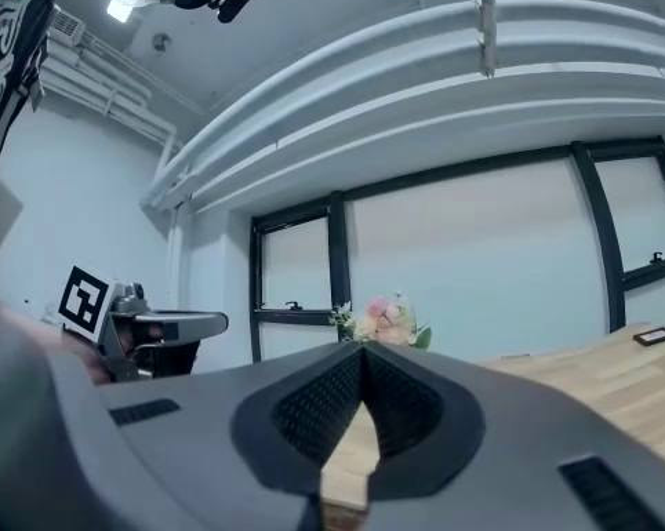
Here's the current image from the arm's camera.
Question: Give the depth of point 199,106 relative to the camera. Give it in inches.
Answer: 77.7

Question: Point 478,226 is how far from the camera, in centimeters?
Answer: 106.1

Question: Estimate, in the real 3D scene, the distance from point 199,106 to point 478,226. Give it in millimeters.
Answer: 3215

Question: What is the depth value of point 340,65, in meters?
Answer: 0.654

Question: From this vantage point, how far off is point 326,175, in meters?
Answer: 1.305

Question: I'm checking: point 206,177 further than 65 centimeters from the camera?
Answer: yes

